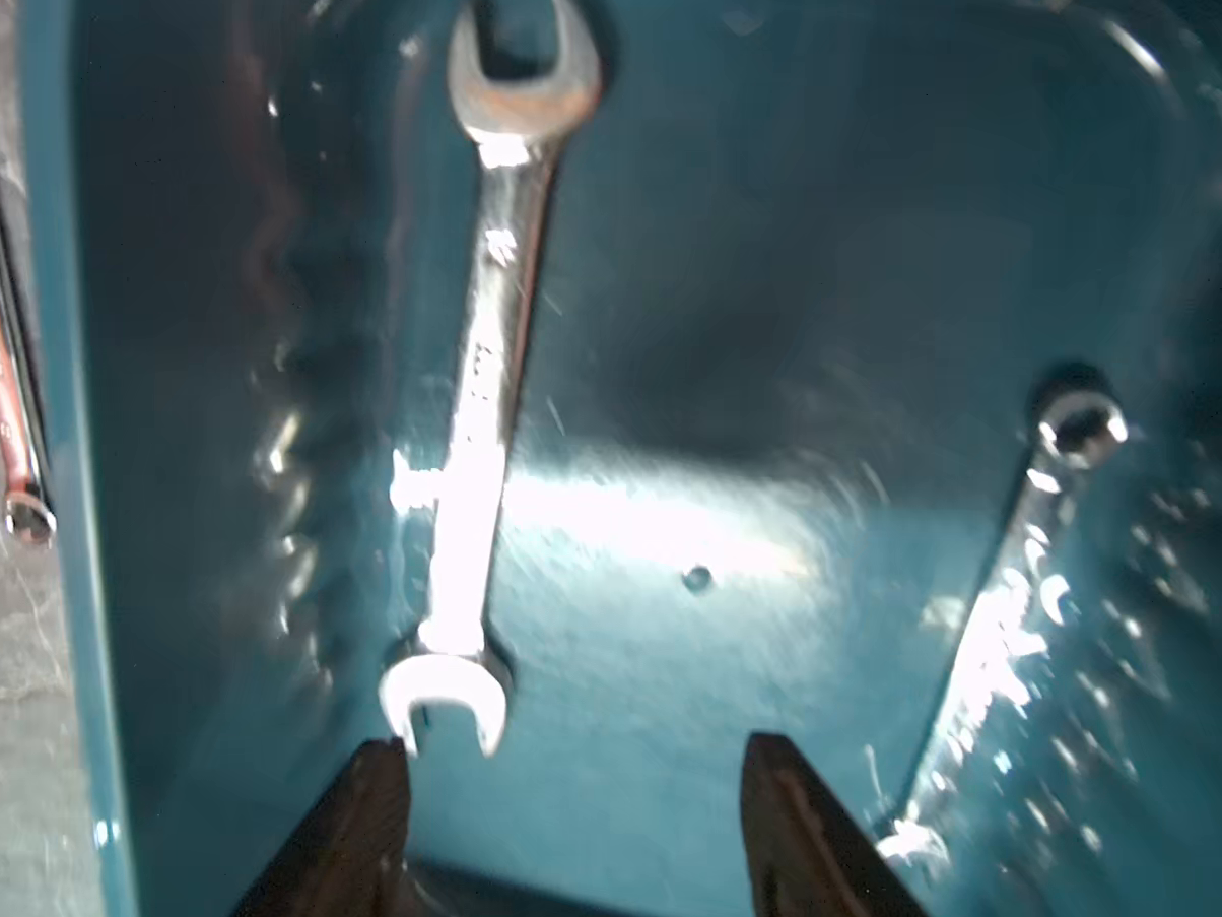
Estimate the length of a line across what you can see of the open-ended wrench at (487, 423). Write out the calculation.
Real size ≈ 12.4 cm
Opposite edges: (457, 705), (525, 76)
Size in pixels = √((525 − 457)² + (705 − 76)²) = 633 px
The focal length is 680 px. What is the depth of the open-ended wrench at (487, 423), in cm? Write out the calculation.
Distance from the camera = focal length × real size ÷ size in pixels = 680 × 12.4 ÷ 633 = 13.3 cm
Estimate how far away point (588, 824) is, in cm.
16.7
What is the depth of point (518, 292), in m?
0.13
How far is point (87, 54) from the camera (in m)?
0.07
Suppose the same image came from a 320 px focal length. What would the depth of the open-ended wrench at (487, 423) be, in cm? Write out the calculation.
Distance from the camera = focal length × real size ÷ size in pixels = 320 × 12.4 ÷ 633 = 6.3 cm
